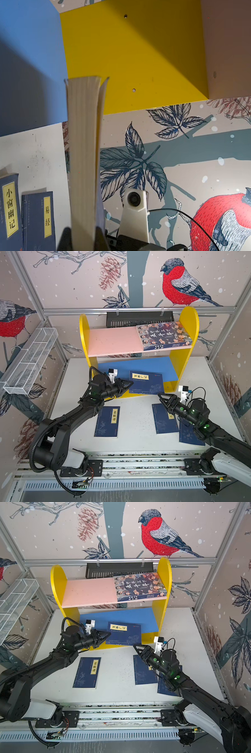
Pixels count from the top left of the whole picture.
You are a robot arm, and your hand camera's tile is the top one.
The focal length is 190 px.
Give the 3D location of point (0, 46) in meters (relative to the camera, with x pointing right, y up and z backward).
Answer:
(-0.119, 0.071, -0.158)

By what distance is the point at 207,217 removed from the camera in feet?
2.379

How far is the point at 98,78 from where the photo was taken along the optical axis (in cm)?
7.0

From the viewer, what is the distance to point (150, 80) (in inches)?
14.54

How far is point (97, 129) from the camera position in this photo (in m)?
0.076

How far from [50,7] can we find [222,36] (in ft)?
0.896

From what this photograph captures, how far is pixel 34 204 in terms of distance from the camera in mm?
412

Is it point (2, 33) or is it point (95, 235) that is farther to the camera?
point (2, 33)

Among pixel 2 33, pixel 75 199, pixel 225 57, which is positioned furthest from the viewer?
pixel 225 57

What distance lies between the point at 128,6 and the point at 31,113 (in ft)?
0.888

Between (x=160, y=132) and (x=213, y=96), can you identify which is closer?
(x=213, y=96)

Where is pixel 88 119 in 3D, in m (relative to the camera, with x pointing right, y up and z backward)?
(-0.015, 0.002, -0.071)

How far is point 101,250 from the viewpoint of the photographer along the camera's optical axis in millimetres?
75

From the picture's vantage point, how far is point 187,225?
0.728 m

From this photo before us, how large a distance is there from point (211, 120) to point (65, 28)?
0.571 meters

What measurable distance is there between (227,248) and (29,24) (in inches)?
33.36

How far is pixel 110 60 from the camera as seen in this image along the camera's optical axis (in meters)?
0.365

